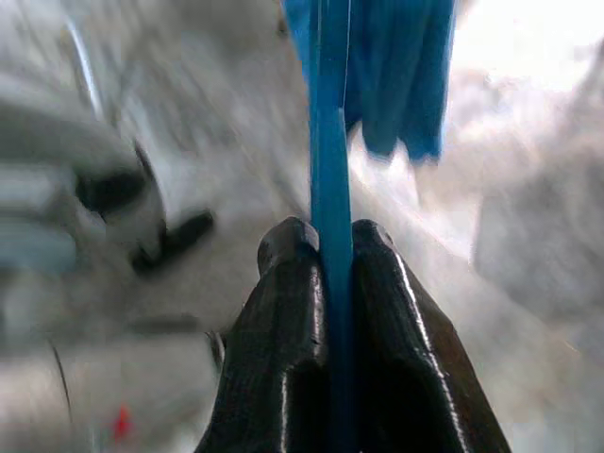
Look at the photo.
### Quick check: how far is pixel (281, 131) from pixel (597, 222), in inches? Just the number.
27.8

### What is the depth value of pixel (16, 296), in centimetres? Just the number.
81.3

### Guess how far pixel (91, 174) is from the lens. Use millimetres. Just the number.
415

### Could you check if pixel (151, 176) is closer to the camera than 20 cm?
No

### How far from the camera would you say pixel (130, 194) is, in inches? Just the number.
18.2

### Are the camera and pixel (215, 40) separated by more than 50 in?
No

